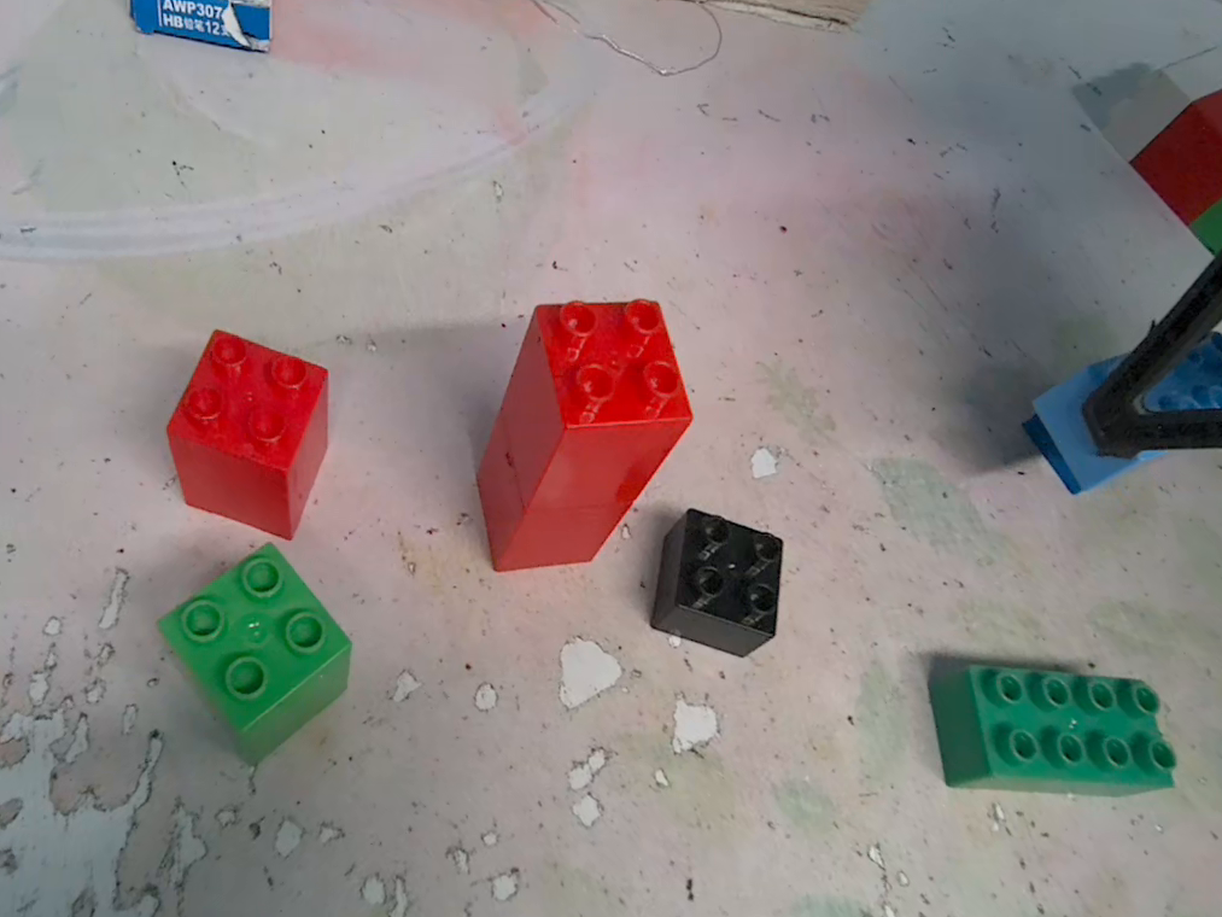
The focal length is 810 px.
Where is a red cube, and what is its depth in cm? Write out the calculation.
Location: (251, 416)
Edges: (219, 513), (277, 352)
Size in pixels = sqrt((277 - 219)^2 + (513 - 352)^2) = 171 px
True size: about 4.7 cm
Depth = focal length * true size / size in pixels = 810 * 4.7 / 171 = 22.3 cm
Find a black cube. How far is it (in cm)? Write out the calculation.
Location: (718, 567)
Edges: (661, 565), (779, 601)
Size in pixels = sqrt((779 - 661)^2 + (601 - 565)^2) = 123 px
True size: about 3.5 cm
Depth = focal length * true size / size in pixels = 810 * 3.5 / 123 = 23.0 cm
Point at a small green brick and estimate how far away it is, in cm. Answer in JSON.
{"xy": [259, 643], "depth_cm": 18.7}
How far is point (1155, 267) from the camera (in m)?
0.365
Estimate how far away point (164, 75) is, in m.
0.293
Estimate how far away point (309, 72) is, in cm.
30.6
